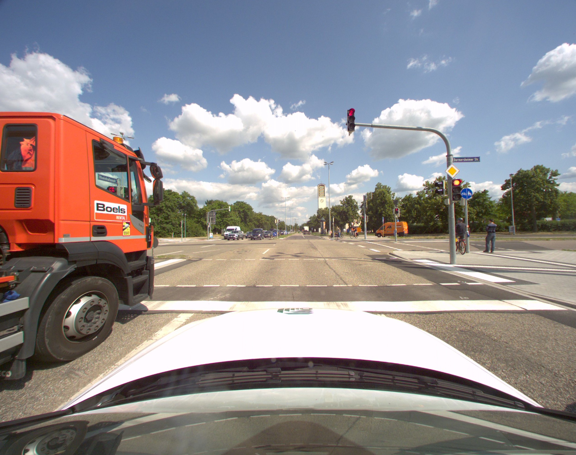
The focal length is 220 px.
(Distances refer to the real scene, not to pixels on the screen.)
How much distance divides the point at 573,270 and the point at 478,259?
8.68ft

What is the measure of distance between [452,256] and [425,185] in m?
33.8

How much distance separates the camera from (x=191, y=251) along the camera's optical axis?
15278mm

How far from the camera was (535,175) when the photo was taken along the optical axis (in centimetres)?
2996

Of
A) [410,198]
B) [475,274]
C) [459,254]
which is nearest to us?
[475,274]

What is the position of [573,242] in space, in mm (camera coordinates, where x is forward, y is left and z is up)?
(15093, -19683, -1105)

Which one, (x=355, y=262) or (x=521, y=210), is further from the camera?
(x=521, y=210)

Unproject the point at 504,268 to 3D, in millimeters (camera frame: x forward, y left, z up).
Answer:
(7163, -7070, -1387)

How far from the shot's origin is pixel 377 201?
54237 mm

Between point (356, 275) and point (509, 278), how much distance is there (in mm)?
4074

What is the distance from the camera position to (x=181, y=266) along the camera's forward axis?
8.72 metres

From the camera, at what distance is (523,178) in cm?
3093

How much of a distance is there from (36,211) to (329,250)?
12.6 m

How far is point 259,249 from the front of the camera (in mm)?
15463

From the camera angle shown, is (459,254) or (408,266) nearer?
(408,266)

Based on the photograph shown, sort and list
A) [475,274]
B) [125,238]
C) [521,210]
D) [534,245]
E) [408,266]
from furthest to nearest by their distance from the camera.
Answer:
[521,210], [534,245], [408,266], [475,274], [125,238]

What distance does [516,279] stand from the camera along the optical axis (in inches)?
228

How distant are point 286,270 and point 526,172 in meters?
42.0

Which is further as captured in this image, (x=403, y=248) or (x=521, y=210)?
(x=521, y=210)

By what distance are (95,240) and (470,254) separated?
13.9 metres

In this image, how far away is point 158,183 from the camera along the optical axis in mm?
3857

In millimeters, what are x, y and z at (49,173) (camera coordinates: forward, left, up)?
(2381, 2680, 576)

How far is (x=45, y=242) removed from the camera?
249 cm
